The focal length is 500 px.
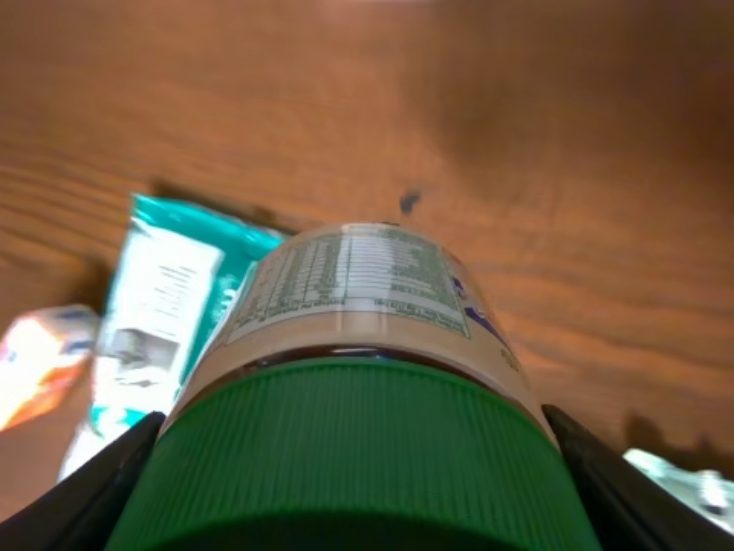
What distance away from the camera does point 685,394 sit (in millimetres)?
284

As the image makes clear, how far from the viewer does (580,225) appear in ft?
0.950

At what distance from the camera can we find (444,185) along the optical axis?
0.298m

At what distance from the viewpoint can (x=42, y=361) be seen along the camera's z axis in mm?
274

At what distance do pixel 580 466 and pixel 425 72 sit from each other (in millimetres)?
271

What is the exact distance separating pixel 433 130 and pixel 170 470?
0.270 metres

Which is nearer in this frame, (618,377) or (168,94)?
(618,377)

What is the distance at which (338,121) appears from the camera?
0.304m

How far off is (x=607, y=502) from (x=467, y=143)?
258mm

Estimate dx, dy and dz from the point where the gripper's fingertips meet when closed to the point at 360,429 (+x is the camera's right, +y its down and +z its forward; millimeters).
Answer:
(4, -16, -37)

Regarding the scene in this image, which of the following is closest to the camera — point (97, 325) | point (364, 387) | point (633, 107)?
point (364, 387)

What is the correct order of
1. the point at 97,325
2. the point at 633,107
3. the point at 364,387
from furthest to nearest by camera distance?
the point at 97,325
the point at 633,107
the point at 364,387

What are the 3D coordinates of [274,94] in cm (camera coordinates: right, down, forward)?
(-5.8, -11.4, 30.8)

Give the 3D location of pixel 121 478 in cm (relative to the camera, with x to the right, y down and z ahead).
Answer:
(-3.4, 2.8, 6.6)

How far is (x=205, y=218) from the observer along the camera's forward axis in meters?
0.302

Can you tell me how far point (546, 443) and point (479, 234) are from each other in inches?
9.22

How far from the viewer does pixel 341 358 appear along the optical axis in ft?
0.221

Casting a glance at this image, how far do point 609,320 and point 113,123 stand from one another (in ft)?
1.093

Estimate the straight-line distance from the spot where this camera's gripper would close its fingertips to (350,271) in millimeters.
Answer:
36

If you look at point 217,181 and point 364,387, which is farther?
point 217,181

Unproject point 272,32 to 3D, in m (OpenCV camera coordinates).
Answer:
(-0.059, -0.153, 0.308)

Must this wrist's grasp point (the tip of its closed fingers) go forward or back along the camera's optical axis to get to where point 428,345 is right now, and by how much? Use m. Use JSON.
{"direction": "back", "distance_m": 0.022}

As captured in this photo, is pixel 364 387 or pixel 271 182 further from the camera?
pixel 271 182

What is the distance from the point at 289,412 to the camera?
6.0 centimetres

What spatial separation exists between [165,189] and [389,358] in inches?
11.45

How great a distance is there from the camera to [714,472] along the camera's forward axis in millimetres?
263

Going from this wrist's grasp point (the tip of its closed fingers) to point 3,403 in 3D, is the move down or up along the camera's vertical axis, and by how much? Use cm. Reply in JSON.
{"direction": "down", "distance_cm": 4.0}
